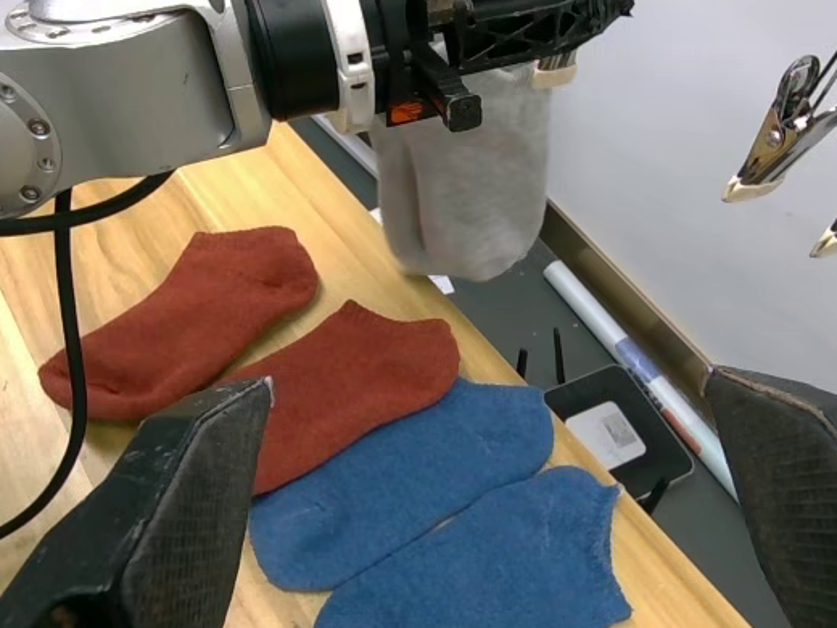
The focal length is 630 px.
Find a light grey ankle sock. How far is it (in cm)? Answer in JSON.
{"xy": [464, 182], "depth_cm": 33.1}
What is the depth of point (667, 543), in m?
0.33
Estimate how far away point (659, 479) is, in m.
1.02
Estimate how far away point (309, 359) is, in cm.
37.2
